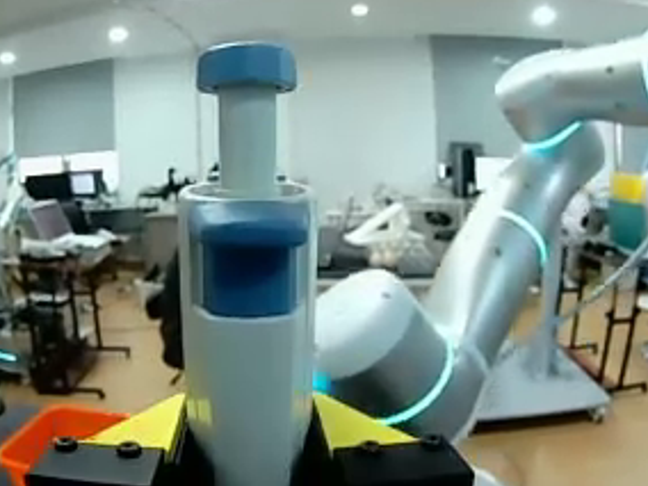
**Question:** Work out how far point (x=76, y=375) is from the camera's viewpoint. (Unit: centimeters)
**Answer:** approximately 242.8 centimeters

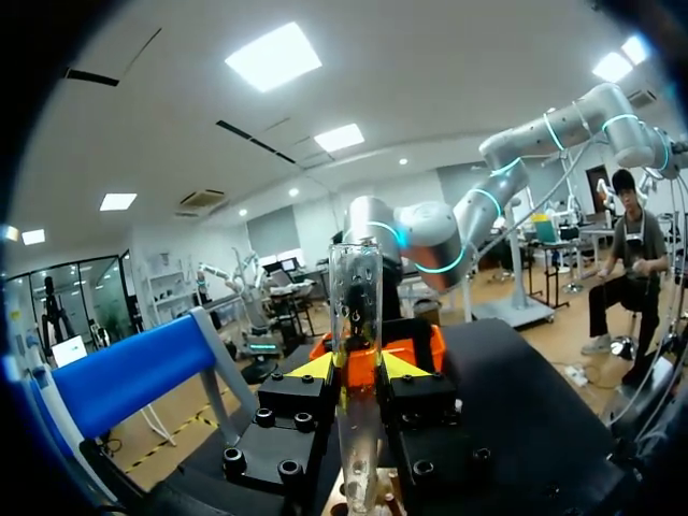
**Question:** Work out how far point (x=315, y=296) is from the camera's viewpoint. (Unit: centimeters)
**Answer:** approximately 547.8 centimeters

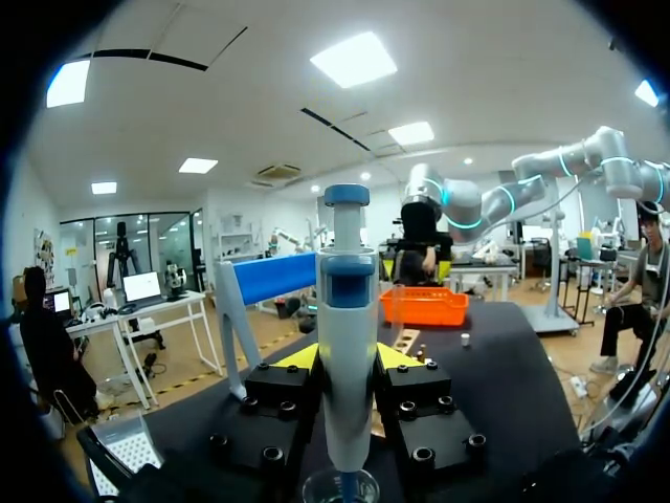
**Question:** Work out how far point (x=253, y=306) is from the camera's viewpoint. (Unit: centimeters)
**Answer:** approximately 386.4 centimeters

